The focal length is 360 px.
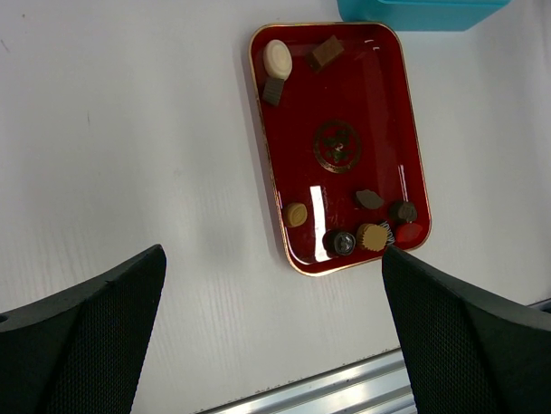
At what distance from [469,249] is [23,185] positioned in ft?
1.481

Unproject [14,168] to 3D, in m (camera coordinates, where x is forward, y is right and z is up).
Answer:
(0.282, -0.207, 0.031)

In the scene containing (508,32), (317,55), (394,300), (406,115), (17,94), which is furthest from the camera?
(508,32)

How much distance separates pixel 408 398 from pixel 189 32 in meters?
0.434

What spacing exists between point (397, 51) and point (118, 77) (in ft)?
0.904

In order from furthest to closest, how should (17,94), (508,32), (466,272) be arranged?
(508,32)
(466,272)
(17,94)

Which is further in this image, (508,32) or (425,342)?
(508,32)

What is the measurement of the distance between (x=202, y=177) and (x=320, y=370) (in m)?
0.223

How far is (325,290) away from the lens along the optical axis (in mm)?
355

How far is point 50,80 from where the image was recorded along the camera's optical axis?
29.2 centimetres

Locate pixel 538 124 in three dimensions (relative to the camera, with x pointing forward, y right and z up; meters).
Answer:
(0.452, 0.341, 0.107)

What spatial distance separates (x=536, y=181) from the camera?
1.463 ft

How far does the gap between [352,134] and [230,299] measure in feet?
0.674

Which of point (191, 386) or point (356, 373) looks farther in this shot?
point (356, 373)

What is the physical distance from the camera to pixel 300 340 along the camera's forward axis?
34.6 centimetres

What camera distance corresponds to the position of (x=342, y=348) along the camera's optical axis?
1.176 ft

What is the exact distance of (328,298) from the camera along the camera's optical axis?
356 millimetres

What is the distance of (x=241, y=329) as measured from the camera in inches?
12.97

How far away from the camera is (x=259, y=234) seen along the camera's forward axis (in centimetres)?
33.8

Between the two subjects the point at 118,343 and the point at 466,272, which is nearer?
the point at 118,343

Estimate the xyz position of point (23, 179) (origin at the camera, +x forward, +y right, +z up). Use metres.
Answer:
(0.283, -0.201, 0.022)

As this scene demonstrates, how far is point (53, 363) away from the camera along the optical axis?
0.247 feet

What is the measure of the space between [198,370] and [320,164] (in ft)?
0.739
